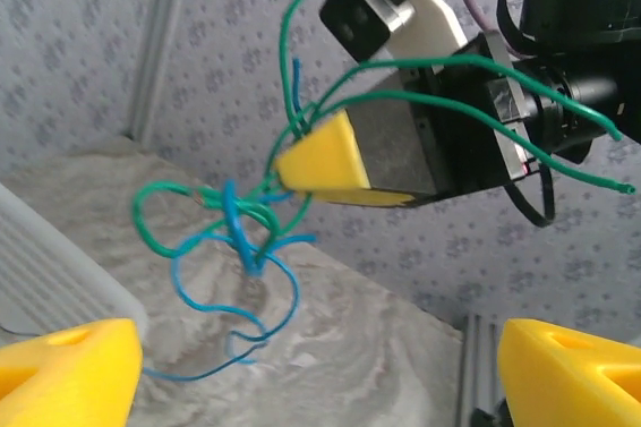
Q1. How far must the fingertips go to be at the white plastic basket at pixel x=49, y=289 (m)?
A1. 0.436 m

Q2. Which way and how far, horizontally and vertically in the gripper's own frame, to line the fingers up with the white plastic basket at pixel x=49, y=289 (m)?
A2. left: 0.264 m; down: 0.215 m

